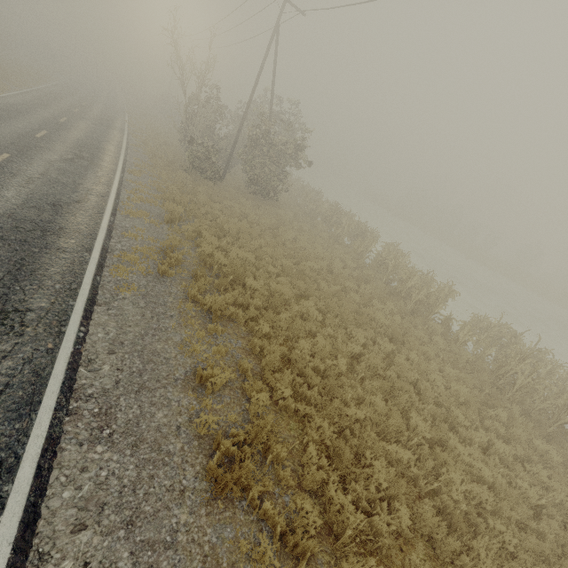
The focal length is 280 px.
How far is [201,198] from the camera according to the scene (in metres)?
15.8

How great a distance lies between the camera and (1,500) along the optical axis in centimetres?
325

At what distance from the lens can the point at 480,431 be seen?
25.4ft

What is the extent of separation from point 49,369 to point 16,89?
29.8 m

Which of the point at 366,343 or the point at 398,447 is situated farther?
the point at 366,343

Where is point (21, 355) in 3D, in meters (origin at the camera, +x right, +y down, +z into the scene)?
(-4.35, 1.19, 4.71)

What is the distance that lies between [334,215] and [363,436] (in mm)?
18082

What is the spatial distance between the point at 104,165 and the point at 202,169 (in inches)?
286

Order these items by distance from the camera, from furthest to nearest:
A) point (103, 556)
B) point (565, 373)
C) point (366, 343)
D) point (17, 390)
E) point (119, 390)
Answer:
1. point (565, 373)
2. point (366, 343)
3. point (119, 390)
4. point (17, 390)
5. point (103, 556)

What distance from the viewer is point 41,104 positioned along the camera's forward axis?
20.6 metres

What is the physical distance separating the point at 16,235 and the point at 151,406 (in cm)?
597

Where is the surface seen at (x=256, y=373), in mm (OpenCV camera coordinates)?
(-640, 2110, 6719)

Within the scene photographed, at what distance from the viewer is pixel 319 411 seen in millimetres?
6523

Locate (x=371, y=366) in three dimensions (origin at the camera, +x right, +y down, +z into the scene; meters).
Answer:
(2.56, 2.43, 8.33)

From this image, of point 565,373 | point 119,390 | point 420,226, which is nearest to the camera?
point 119,390

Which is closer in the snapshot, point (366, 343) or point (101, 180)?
point (366, 343)

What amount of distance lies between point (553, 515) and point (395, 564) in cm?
457

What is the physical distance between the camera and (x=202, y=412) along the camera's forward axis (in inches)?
207

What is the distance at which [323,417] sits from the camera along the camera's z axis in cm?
613

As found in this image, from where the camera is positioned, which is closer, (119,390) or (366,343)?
(119,390)
